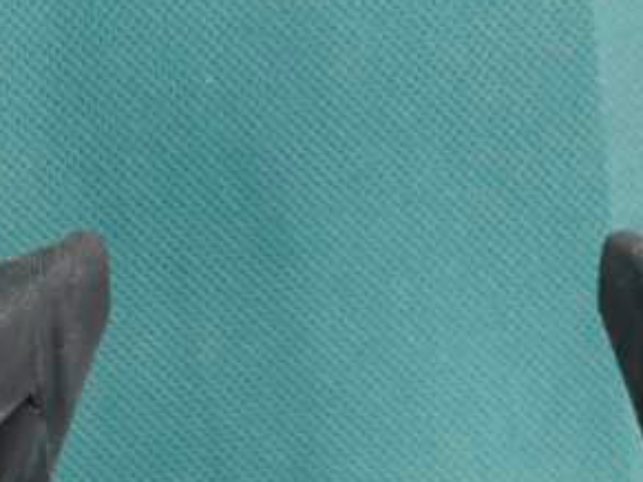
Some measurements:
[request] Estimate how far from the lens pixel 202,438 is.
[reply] 21.4 centimeters or so.
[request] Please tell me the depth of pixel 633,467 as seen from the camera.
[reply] It's about 21.6 centimeters away.
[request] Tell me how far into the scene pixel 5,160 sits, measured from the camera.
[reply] Pixel 5,160 sits about 21.1 centimeters away.
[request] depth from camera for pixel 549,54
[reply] Its depth is about 21.2 centimeters.
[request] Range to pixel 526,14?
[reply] Looks like 21.1 centimeters.
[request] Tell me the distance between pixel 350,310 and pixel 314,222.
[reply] That's roughly 1.4 centimeters.
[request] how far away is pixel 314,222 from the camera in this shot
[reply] About 21.3 centimeters from the camera.
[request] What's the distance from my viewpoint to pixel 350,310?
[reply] That's 21.4 centimeters.
